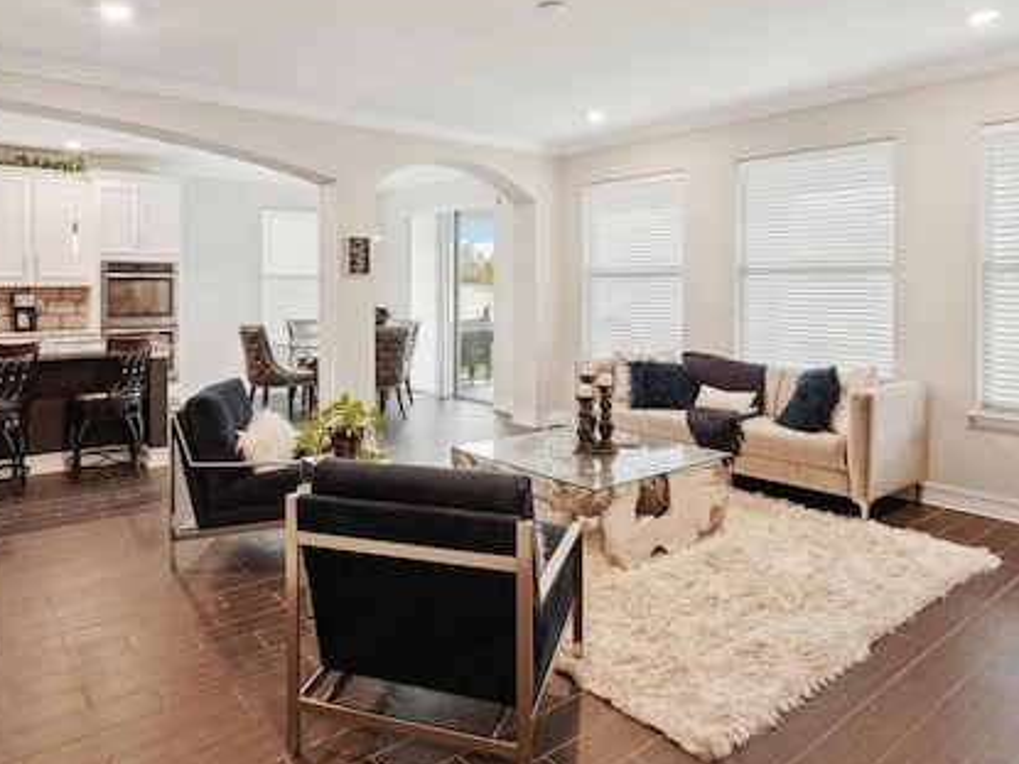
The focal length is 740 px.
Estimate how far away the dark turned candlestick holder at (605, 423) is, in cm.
423.8
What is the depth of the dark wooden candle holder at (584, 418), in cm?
425.8
